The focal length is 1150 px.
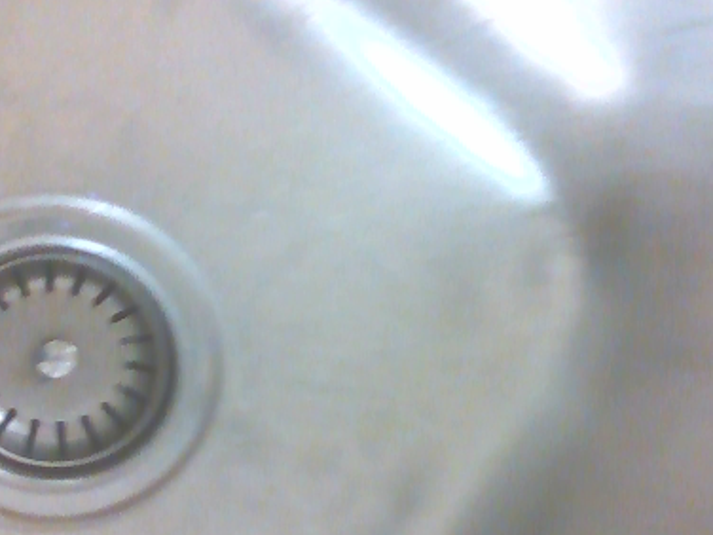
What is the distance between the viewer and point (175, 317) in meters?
0.420

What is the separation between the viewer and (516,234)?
0.455 m

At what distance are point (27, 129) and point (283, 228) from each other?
0.316ft

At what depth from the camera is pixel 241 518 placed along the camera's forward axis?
1.392ft

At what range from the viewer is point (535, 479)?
446 mm

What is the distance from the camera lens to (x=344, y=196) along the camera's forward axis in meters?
0.435

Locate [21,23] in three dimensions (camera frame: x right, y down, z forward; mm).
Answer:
(-115, -83, 402)

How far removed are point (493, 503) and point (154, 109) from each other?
0.198m

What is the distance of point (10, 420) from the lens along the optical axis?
0.406 m

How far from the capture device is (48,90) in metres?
0.405

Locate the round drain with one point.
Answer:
[63, 359]

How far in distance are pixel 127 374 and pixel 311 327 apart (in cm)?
7.0

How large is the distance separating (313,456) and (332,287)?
0.065 metres

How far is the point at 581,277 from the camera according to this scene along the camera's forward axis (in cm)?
47.5

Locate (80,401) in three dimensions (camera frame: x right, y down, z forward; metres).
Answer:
(-0.099, 0.048, 0.412)
